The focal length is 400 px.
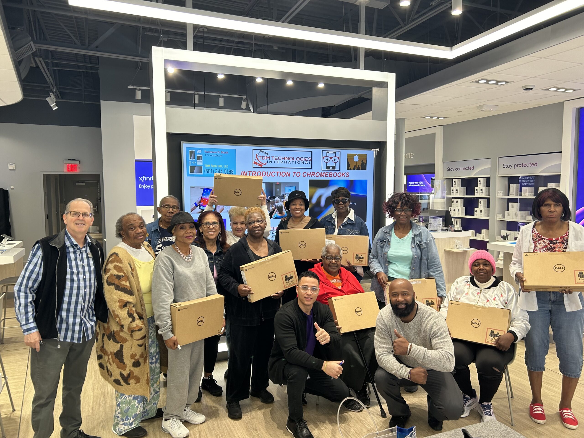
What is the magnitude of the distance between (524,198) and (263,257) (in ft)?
21.6

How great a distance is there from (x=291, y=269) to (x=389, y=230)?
0.96 metres

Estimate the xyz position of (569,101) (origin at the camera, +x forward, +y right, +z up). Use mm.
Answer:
(6758, 4691, 1989)

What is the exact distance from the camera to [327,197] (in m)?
4.51

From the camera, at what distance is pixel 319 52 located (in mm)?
7633

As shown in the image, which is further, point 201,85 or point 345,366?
point 201,85

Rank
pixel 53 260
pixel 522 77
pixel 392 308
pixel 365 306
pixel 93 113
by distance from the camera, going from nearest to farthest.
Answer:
pixel 53 260 → pixel 392 308 → pixel 365 306 → pixel 522 77 → pixel 93 113

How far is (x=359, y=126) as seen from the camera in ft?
15.0

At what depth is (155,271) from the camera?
257cm

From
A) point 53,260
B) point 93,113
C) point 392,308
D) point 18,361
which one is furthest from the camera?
point 93,113

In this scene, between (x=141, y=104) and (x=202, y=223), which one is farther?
(x=141, y=104)

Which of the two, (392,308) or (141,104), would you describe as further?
(141,104)

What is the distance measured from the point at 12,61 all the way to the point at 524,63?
6060 millimetres

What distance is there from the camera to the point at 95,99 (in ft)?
32.6

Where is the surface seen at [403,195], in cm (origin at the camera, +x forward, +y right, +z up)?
(342, 95, 20)

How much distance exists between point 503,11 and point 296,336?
5.70 m

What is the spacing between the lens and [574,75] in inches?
213

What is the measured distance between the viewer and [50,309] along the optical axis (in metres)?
2.29

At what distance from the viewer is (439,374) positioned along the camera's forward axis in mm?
2684

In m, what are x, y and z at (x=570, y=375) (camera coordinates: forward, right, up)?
(2.92, 2.03, -1.14)

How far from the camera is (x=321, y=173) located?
452 cm

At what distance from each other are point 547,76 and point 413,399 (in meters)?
4.80

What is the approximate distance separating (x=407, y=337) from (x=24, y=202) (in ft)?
32.1
